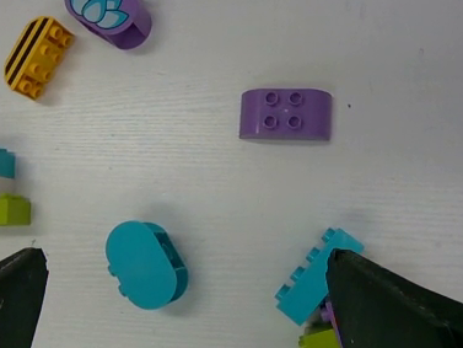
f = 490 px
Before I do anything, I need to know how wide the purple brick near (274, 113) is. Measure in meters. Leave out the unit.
0.033
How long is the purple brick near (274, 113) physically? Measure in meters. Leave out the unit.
0.060
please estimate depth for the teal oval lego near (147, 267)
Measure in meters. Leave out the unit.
0.325
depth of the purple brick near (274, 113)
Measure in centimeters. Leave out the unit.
32.5
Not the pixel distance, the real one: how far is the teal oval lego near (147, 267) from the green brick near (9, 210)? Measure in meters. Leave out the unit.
0.117
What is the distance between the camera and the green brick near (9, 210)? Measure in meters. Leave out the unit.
0.360
